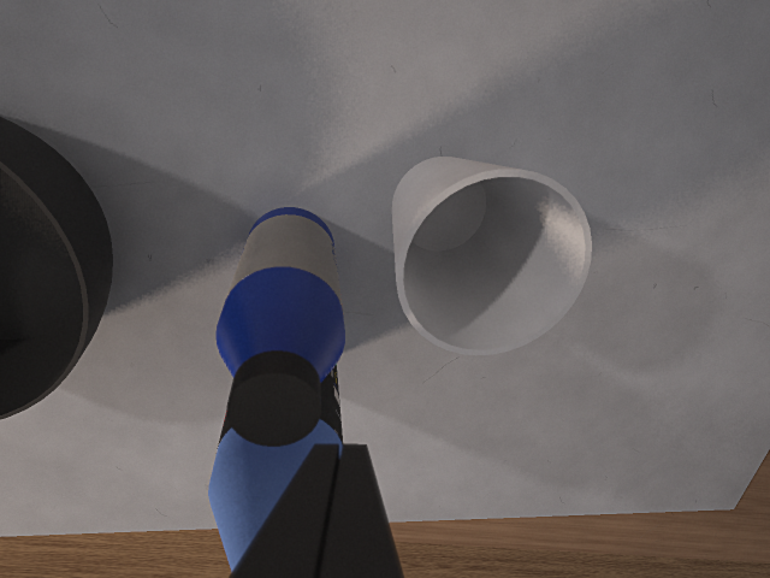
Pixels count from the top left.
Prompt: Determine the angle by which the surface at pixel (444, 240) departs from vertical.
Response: 90 degrees

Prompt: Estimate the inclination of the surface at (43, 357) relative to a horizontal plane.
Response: 76 degrees

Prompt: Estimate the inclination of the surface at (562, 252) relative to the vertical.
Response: 8 degrees

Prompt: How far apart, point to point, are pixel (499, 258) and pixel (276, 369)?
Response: 15.6 centimeters

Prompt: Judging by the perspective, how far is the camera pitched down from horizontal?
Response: 63 degrees

